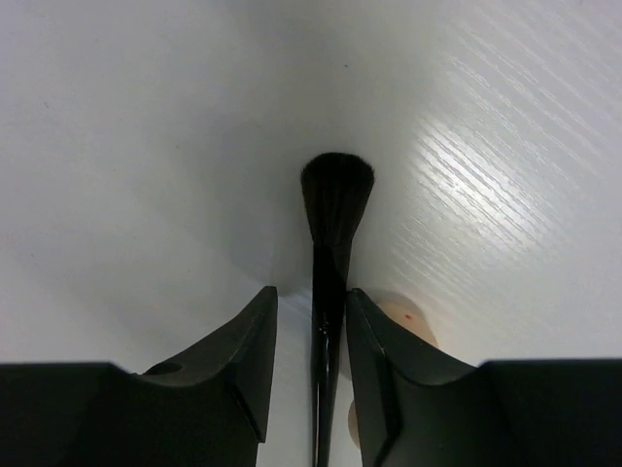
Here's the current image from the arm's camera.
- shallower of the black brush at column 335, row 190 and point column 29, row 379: Point column 29, row 379.
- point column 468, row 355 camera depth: 6.1 in.
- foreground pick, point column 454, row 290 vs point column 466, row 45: Point column 466, row 45.
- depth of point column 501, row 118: 4.7 in.
